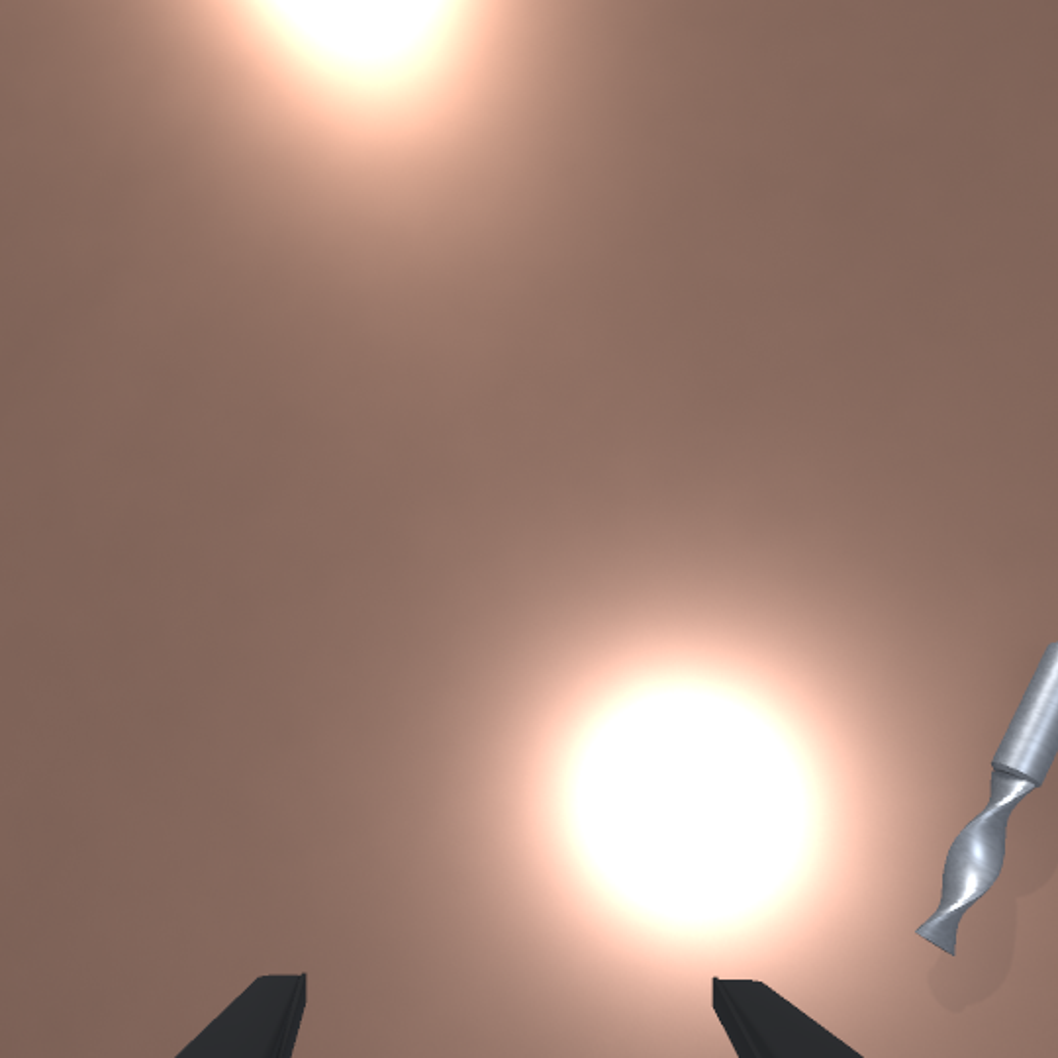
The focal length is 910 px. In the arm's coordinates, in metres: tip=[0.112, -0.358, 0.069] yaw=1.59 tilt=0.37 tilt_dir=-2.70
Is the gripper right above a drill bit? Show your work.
Drill bit: at (1011, 784)
Where the gripper would land: (547, 910)
Offset right in the picture ≈ 0.119 m
Offset up in the picture ≈ 0.033 m
Picture right, in the arm's axes = (cos(yaw), sin(yaw)) = (cos(1.59), sin(1.59)) = (-0.019, 1.000)
Picture up, in the arm's axes = (-sin(yaw), cos(yaw)) = (-1.000, -0.019)
Move = offset right × picture right + offset up × picture up = 0.119 × (-0.019, 1.000) + 0.033 × (-1.000, -0.019) = (-0.035, 0.118) m
Target = tip + move = (0.112, -0.358) + (-0.035, 0.118) = (0.077, -0.240) m
Distance to move = √((-0.035)² + 0.118²) = 0.123 m
Lined up (within 0.02 m)? 0.123 ≥ 0.02, so no
